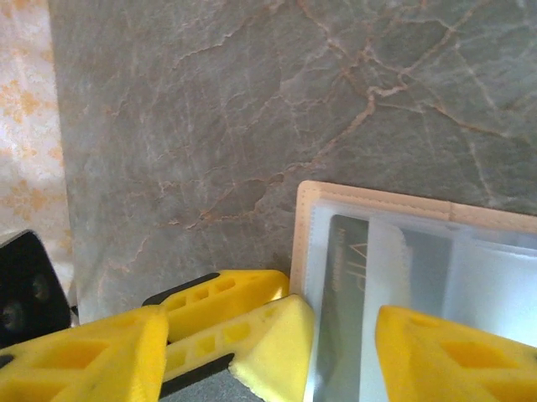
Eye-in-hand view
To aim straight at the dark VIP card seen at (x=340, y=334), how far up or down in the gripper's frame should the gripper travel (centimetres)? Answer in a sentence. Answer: Shift 3.2 centimetres down to line up.
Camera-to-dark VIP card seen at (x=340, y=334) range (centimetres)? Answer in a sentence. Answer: The depth is 12.8 centimetres.
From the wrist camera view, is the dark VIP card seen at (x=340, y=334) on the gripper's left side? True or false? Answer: False.
